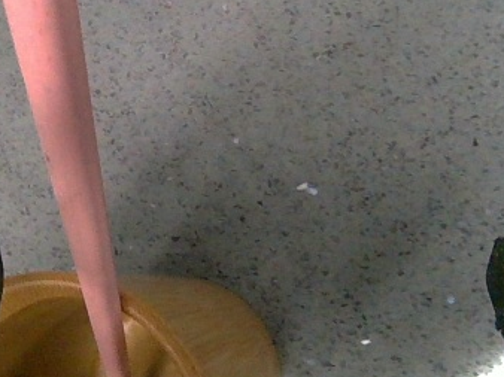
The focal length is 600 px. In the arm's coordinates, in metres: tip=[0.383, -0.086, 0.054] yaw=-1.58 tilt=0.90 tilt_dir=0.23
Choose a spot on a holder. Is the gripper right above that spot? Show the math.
Holder: at (199, 367)
Going straight down, the gripper lands at: (308, 298)
Gap right in the image ~ -0.014 m
Gap up in the image ~ -0.020 m
Image right, in the arm's axes = (cos(yaw), sin(yaw)) = (cos(-1.58), sin(-1.58)) = (-0.009, -1.000)
Image up, in the arm's axes = (-sin(yaw), cos(yaw)) = (1.000, -0.009)
Move = gap right * image right + gap up * image up = -0.014 * (-0.009, -1.000) + (-0.020) * (1.000, -0.009) = (-0.020, 0.014) m
New position = tip + move = (0.383, -0.086) + (-0.020, 0.014) = (0.363, -0.072) m
Length of the move = sqrt((-0.020)**2 + 0.014**2) = 0.024 m
Lined up (within 0.02 m)? 0.024 >= 0.02, so no
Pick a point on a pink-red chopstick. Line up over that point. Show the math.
Pink-red chopstick: at (60, 118)
Going straight down, the gripper lands at: (308, 298)
Gap right in the image ~ -0.014 m
Gap up in the image ~ 0.012 m
Image right, in the arm's axes = (cos(yaw), sin(yaw)) = (cos(-1.58), sin(-1.58)) = (-0.009, -1.000)
Image up, in the arm's axes = (-sin(yaw), cos(yaw)) = (1.000, -0.009)
Move = gap right * image right + gap up * image up = -0.014 * (-0.009, -1.000) + 0.012 * (1.000, -0.009) = (0.012, 0.014) m
New position = tip + move = (0.383, -0.086) + (0.012, 0.014) = (0.395, -0.072) m
Length of the move = sqrt(0.012**2 + 0.014**2) = 0.018 m
Lined up already (within 0.02 m)? 0.018 < 0.02, so yes
